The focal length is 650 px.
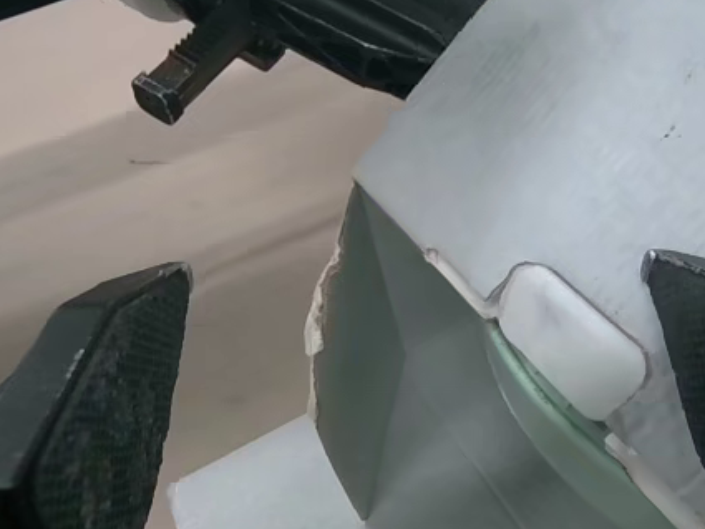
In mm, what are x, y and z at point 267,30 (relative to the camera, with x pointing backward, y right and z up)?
(-171, -23, 63)

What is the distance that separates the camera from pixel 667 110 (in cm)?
10.8

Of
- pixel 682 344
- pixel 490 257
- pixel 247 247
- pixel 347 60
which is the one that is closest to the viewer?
pixel 682 344

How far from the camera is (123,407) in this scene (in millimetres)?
74

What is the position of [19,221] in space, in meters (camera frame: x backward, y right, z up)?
(-0.328, -0.167, 0.022)

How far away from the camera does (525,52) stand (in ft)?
0.43

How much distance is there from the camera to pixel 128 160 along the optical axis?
34.5 cm

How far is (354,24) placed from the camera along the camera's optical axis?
15.4 cm

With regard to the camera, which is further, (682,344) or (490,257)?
(490,257)

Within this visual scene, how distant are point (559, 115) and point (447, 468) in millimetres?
108

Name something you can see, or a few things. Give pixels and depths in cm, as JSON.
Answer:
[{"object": "fan", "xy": [564, 342], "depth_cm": 10.2}]

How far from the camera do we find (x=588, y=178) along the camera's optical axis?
0.11m

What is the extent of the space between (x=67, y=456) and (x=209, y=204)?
0.815 feet

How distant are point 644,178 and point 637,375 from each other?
3.4 cm

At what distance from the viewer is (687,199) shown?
10.2 centimetres

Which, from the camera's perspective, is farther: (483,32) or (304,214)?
(304,214)

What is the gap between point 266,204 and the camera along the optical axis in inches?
11.59

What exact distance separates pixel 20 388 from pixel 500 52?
4.34 inches
